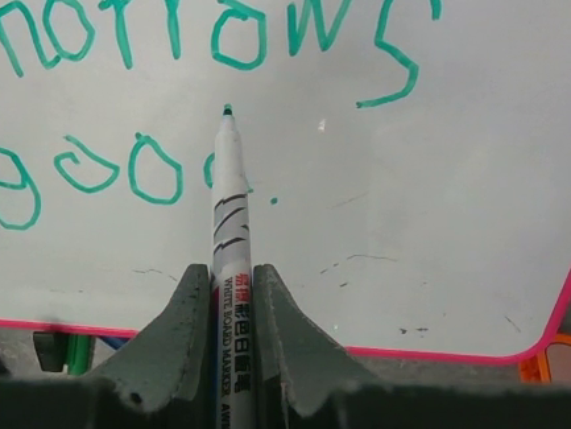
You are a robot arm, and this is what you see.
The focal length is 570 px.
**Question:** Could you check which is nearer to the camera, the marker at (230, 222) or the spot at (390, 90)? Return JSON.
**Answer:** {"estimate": "marker at (230, 222)"}

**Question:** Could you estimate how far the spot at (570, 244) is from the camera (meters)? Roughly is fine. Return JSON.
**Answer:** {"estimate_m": 0.27}

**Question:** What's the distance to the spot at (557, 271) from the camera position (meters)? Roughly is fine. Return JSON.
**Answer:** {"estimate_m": 0.28}

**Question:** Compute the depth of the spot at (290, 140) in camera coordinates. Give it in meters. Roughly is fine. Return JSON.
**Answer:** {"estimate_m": 0.25}

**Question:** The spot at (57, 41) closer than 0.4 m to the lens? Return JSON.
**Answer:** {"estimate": true}

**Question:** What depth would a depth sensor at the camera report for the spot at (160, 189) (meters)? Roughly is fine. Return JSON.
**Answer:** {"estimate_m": 0.27}

